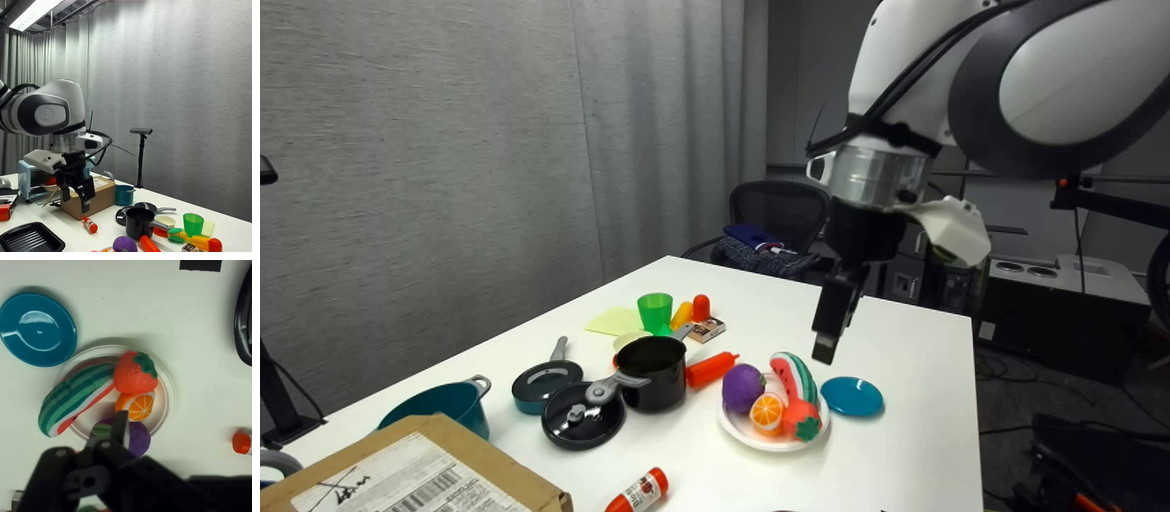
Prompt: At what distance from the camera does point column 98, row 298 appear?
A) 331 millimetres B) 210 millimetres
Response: A)

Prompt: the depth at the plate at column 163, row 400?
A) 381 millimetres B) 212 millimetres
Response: A)

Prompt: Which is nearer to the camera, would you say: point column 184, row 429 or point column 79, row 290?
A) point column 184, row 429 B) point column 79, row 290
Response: B)

